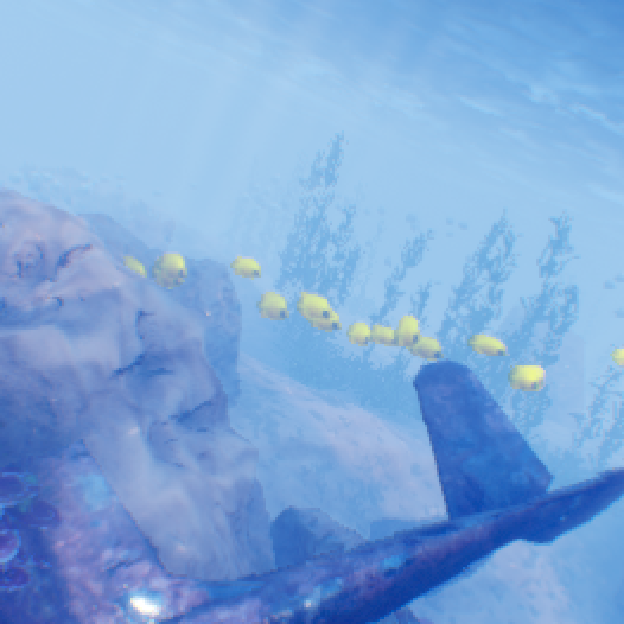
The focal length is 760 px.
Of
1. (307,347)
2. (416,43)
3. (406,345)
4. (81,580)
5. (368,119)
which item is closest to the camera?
(81,580)

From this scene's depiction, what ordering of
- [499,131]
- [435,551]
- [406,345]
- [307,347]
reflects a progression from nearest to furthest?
1. [435,551]
2. [406,345]
3. [307,347]
4. [499,131]

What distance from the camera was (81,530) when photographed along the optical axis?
789cm

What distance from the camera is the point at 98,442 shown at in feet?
31.3

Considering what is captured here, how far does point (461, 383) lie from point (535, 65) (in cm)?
1887

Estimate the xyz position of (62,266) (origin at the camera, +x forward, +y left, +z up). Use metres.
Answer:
(11.80, 3.73, 0.63)

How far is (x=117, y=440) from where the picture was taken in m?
9.67

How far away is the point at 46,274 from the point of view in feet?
36.5

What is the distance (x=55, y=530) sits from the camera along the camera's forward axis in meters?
7.88

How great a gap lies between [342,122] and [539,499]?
63999 millimetres

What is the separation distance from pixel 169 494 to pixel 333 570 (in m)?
2.75

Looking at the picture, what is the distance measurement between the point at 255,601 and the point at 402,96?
129 ft

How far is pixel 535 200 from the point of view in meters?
71.8

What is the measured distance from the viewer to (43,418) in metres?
9.43

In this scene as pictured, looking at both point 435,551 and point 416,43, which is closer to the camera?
point 435,551

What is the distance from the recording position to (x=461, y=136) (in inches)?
1954

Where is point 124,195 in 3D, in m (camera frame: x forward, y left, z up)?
(44.65, 10.55, 6.43)

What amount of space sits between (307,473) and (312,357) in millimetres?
10409

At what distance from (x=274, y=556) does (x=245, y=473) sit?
202 cm

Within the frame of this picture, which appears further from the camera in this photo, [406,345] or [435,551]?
[406,345]

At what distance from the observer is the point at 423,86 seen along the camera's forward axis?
38060mm

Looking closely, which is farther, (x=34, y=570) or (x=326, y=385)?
(x=326, y=385)

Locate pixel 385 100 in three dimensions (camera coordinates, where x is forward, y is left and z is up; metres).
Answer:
(47.48, -4.67, 12.75)
